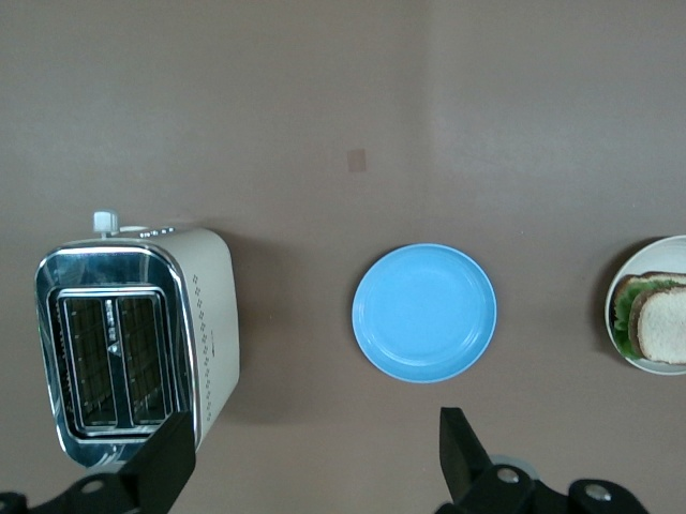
**Question:** Suppose the toaster near (136, 302) moved straight down the image without any sideways drift. Would it end up in the left half of the frame?
**Answer:** yes

**Question:** To shift a zoomed-in viewing window from the sandwich near (649, 302) over to the toaster near (136, 302), would the window move left or right?
**Answer:** left

